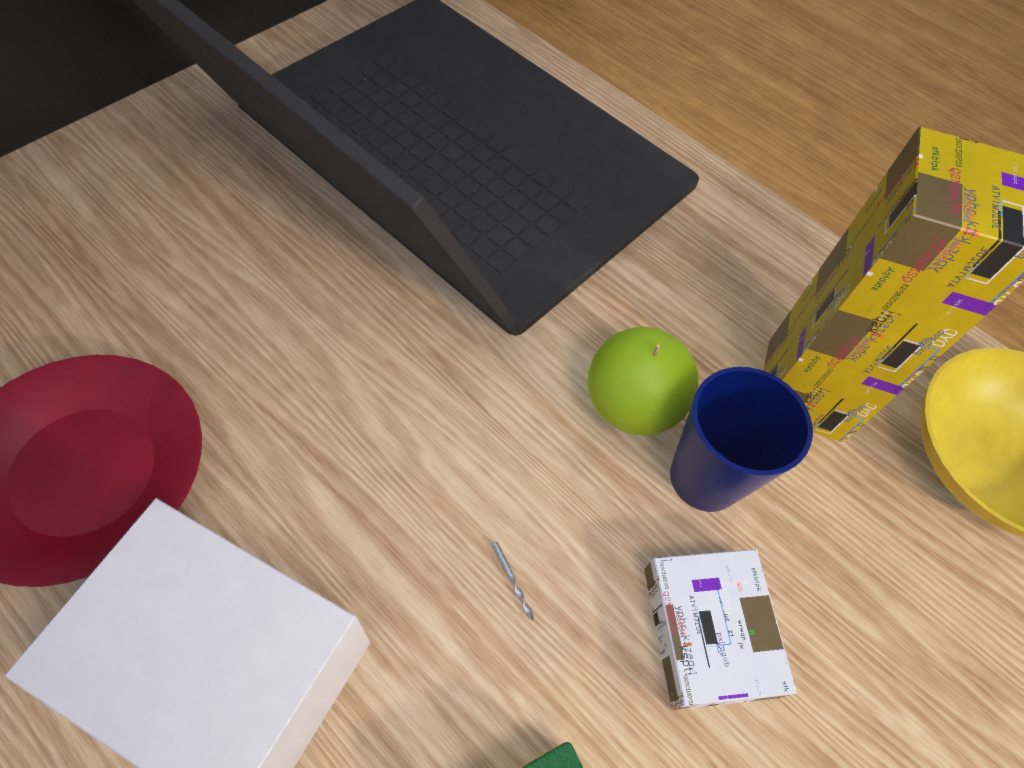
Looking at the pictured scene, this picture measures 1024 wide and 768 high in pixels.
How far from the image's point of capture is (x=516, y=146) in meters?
0.639

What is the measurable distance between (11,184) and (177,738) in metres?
0.493

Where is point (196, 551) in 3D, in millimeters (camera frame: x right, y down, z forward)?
(-168, 89, 379)

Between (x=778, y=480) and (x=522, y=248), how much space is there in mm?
264

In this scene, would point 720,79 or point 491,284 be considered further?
point 720,79

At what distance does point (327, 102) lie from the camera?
0.650m

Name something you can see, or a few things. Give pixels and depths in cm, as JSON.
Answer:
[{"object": "box", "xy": [904, 279], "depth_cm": 38.2}, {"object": "plate", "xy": [87, 462], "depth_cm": 47.3}]

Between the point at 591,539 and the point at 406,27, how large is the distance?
1.774 ft

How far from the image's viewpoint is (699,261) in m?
0.602

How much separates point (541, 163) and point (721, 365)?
239 mm

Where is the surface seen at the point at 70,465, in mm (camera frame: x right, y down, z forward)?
(-292, 54, 471)

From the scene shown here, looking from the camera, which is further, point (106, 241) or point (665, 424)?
point (106, 241)

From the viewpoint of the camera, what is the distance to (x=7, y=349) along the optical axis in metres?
0.515

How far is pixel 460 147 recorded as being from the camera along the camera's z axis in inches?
24.92

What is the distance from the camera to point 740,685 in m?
0.409

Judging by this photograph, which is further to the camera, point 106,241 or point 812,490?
point 106,241

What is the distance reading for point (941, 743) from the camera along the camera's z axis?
16.83 inches

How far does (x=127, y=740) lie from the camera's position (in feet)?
1.093
